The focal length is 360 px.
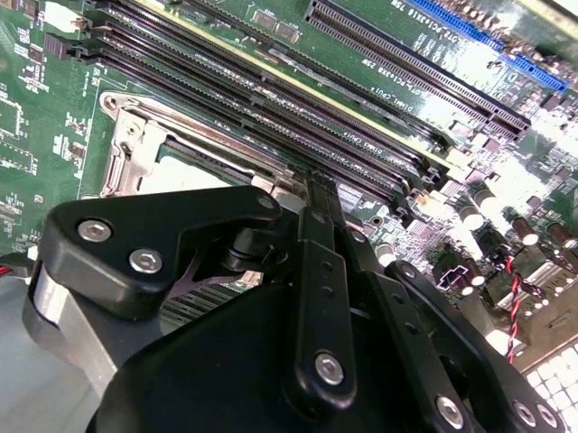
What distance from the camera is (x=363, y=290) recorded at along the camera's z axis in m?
0.099

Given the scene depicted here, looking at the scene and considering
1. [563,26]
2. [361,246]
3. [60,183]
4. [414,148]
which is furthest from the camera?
[60,183]

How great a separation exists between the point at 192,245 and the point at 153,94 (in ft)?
0.268

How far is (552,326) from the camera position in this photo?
153mm

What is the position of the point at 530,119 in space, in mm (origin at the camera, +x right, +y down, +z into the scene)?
(93, -37, 136)

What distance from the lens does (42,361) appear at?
175 millimetres

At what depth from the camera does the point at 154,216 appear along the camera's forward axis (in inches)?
3.30

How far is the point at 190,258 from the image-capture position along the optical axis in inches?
3.83

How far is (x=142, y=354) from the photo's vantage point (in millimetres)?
58

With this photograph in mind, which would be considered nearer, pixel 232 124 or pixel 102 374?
pixel 102 374

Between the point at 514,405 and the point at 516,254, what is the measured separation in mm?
105

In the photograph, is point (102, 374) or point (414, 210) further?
point (414, 210)

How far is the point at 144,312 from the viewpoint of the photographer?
2.77 inches

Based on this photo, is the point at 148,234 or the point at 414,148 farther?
the point at 414,148

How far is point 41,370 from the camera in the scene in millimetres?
172

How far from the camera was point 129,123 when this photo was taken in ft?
0.482

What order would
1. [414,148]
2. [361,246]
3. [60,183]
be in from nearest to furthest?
[361,246] → [414,148] → [60,183]

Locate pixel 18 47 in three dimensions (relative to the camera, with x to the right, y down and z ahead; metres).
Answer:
(-0.107, -0.066, 0.140)

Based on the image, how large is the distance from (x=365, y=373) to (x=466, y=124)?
0.108 meters

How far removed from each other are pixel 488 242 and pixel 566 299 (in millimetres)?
39

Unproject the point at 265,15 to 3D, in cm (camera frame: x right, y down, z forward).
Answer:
(-0.8, -7.1, 12.6)

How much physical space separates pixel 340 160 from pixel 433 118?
3.9 cm
